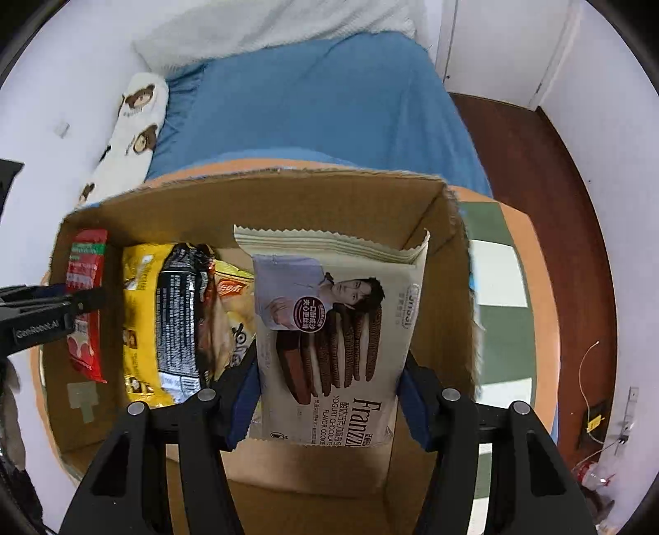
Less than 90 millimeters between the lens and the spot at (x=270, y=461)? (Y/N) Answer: N.
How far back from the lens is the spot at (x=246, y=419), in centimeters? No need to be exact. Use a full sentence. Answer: The spot at (x=246, y=419) is at a depth of 8 centimeters.
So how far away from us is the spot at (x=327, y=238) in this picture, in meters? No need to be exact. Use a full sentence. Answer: The spot at (x=327, y=238) has a depth from the camera of 0.09 meters.
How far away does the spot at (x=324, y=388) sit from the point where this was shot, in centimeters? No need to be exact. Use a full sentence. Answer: The spot at (x=324, y=388) lies at roughly 10 centimeters from the camera.
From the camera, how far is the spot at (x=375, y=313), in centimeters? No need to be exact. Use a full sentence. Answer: The depth of the spot at (x=375, y=313) is 9 centimeters.
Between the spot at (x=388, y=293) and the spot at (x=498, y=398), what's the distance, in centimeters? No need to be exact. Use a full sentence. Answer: The straight-line distance between the spot at (x=388, y=293) and the spot at (x=498, y=398) is 20 centimeters.
